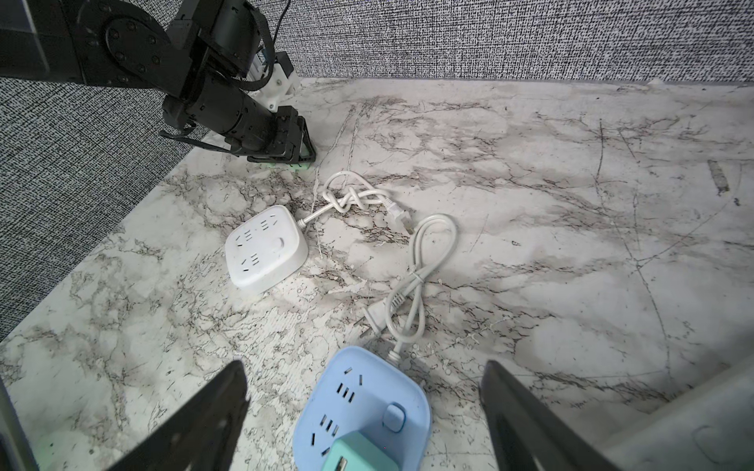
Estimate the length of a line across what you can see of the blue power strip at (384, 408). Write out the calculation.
True size ~ 10.6 cm
Endpoints: (304, 408), (430, 408)
Size in pixels = 430 - 304 = 126 px
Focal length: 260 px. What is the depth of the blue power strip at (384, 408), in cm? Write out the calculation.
Distance = focal length * true size / size in pixels = 260 * 10.6 / 126 = 21.9 cm
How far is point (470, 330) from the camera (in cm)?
25.7
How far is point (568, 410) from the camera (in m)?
0.208
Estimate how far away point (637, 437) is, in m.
0.179
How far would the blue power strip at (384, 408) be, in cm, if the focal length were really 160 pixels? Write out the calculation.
Distance = focal length * true size / size in pixels = 160 * 10.6 / 126 = 13.5 cm
